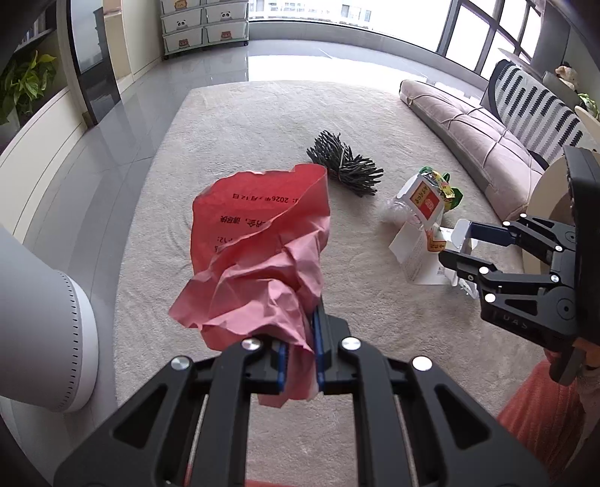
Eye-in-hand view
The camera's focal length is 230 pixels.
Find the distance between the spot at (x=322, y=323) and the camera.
About 0.090 m

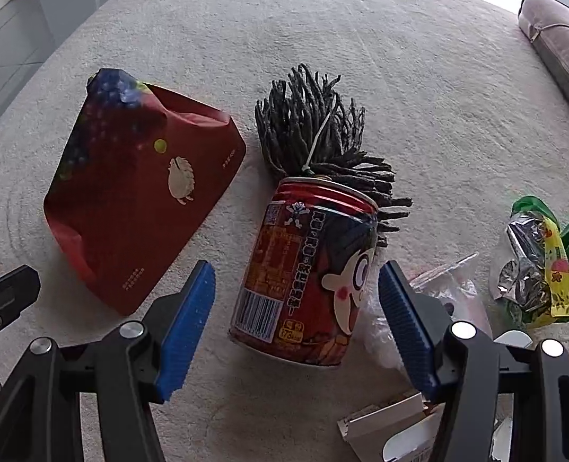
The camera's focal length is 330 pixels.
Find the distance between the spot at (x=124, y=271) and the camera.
About 0.191 m

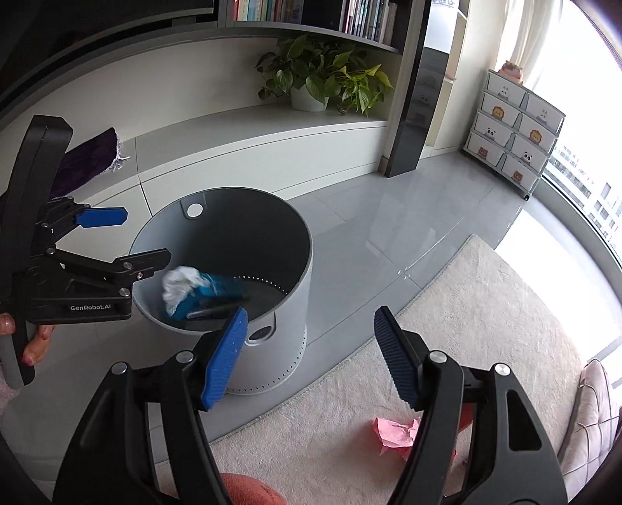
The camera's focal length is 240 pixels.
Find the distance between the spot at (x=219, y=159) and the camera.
About 0.532 m

